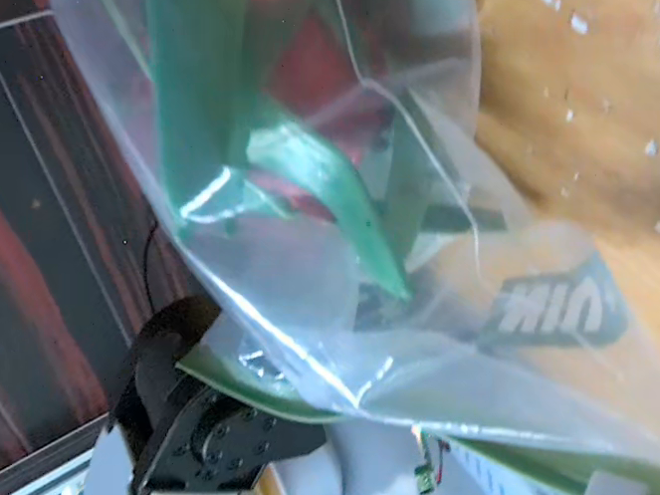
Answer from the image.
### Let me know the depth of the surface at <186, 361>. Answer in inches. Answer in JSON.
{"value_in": 12.7}

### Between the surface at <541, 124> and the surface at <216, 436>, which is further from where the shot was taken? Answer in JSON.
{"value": "surface at <216, 436>"}

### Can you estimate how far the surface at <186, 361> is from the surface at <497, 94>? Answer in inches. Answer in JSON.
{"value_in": 7.2}

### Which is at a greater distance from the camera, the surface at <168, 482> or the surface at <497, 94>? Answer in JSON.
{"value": "surface at <168, 482>"}

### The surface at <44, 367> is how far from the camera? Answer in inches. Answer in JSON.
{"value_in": 27.5}

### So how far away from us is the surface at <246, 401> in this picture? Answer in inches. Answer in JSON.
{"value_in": 12.9}

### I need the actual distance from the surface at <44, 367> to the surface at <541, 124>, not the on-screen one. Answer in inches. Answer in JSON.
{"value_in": 23.7}

